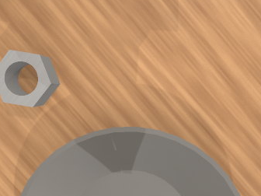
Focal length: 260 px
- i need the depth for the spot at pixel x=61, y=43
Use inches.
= 6.8
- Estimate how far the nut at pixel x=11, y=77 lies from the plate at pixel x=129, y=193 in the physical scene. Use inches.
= 4.3
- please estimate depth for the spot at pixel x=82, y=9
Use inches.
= 6.7
